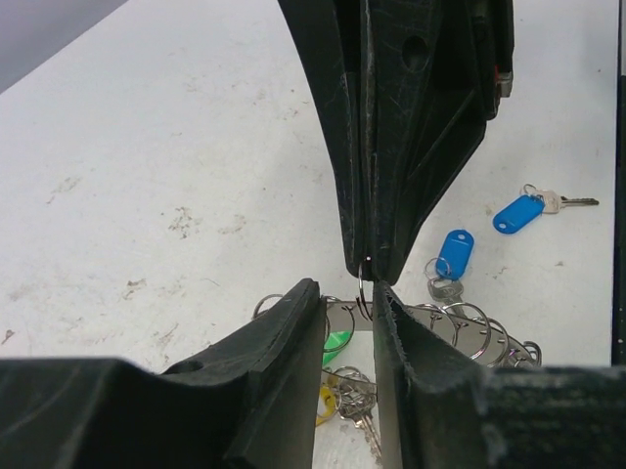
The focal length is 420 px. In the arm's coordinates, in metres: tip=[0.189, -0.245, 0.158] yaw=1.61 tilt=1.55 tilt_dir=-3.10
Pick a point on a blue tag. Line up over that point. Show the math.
Blue tag: at (524, 209)
Spot straight below the gripper: (366, 410)
Offset right in the picture ~ 0.131 m
Offset up in the picture ~ 0.158 m
Picture right, in the arm's axes = (cos(yaw), sin(yaw)) = (cos(1.61), sin(1.61)) = (-0.039, 0.999)
Picture up, in the arm's axes = (-sin(yaw), cos(yaw)) = (-0.999, -0.039)
Move = offset right * picture right + offset up * picture up = 0.131 * (-0.039, 0.999) + 0.158 * (-0.999, -0.039) = (-0.163, 0.125) m
Target = tip + move = (0.189, -0.245) + (-0.163, 0.125) = (0.026, -0.120) m
Distance to move = sqrt((-0.163)**2 + 0.125**2) = 0.205 m
Already lined up (within 0.02 m)? 0.205 >= 0.02, so no
